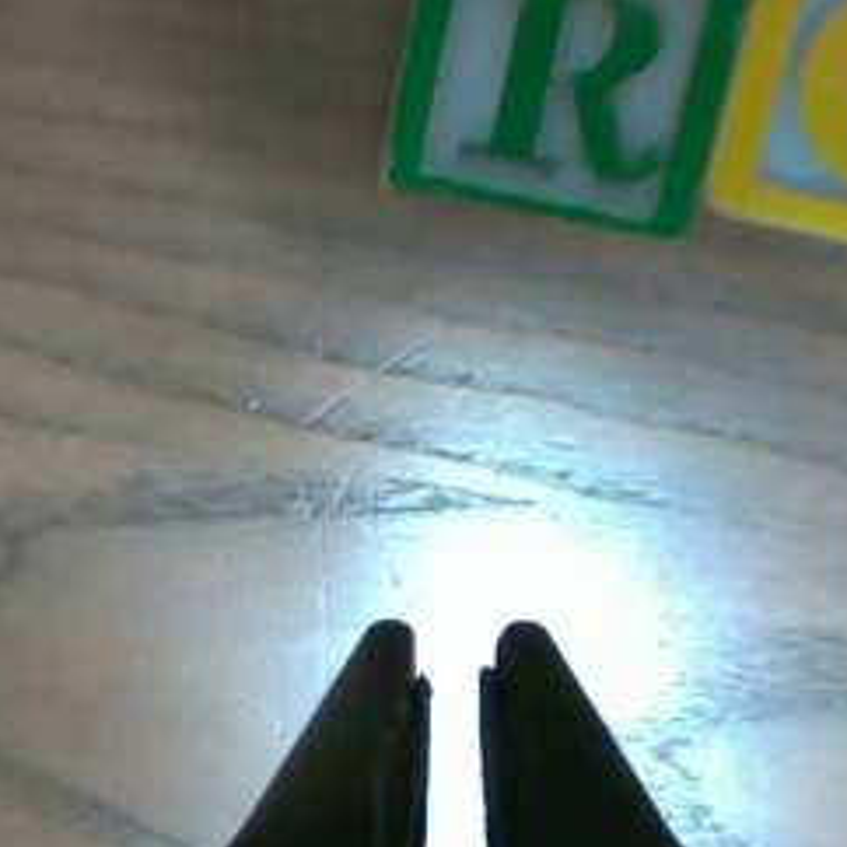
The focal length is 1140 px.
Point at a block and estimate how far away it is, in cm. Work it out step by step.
Pixel: (568, 47)
Edge pixels: (412, 34), (721, 94)
Size in the image = √((721 - 412)² + (94 - 34)²) = 315 px
Physical size ≈ 2.9 cm
Depth = focal length · physical size / size in the image = 1140 · 2.9 / 315 = 10.5 cm
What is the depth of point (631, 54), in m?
0.10
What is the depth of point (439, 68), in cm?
10.6
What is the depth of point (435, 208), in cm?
14.0
